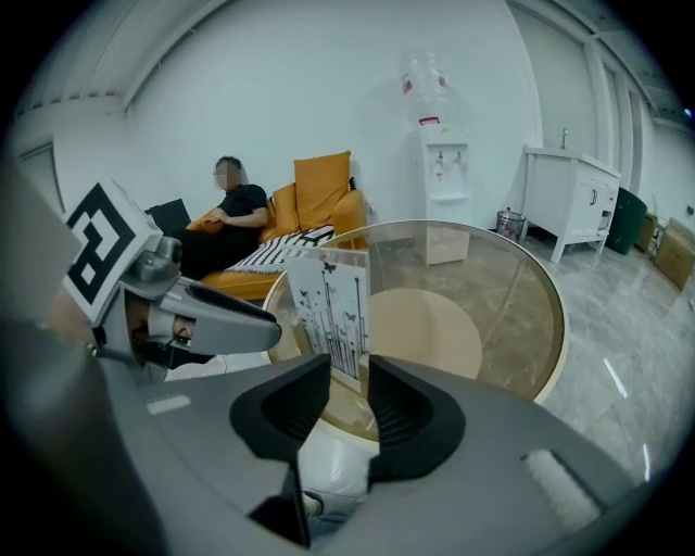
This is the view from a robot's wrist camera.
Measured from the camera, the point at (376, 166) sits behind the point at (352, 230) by 38 centimeters.
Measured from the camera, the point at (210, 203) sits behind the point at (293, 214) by 19 centimeters.
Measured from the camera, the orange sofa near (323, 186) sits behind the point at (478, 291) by 52 centimeters.
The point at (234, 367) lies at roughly 65 centimeters from the camera.
